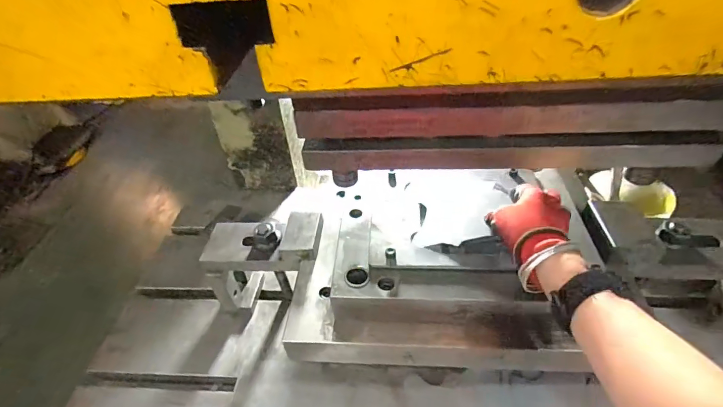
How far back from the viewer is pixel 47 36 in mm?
175

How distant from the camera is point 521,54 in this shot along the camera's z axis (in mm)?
163

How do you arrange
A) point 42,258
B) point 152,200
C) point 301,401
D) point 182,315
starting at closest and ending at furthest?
point 301,401 → point 182,315 → point 42,258 → point 152,200

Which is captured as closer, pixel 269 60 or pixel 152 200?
pixel 269 60

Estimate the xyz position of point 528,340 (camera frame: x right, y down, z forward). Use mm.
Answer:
(188, 154, 442)

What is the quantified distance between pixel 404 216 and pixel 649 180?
276 millimetres

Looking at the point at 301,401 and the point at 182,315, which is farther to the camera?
the point at 182,315

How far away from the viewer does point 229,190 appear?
91.7cm

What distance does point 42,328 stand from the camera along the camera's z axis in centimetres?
201.5

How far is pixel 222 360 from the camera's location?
617 millimetres

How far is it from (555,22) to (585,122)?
0.526ft

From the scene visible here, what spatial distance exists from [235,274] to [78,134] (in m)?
2.37

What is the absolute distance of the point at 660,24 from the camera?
0.499 feet

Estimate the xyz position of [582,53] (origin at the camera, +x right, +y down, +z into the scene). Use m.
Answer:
(0.090, -0.061, 0.162)

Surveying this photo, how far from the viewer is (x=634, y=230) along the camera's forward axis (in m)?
0.53

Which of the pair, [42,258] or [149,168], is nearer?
[42,258]

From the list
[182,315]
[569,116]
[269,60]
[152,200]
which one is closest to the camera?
[269,60]

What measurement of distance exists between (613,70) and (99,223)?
267.9 cm

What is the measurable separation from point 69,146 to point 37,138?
17.1 centimetres

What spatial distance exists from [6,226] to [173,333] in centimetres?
208.8

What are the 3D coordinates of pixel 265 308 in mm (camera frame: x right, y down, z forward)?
(-165, 181, 670)

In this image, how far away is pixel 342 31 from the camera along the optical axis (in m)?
0.16

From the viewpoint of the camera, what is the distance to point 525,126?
0.29 meters
